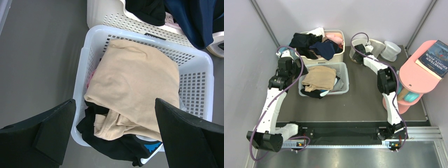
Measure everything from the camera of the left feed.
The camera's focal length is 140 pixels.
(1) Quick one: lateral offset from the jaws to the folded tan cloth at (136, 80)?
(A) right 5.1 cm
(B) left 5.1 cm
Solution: (A)
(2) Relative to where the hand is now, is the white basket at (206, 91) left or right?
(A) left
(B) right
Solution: (B)
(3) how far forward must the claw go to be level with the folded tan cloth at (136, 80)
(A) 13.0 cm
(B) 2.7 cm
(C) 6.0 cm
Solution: (A)
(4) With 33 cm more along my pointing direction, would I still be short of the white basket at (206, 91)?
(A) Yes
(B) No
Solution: (B)
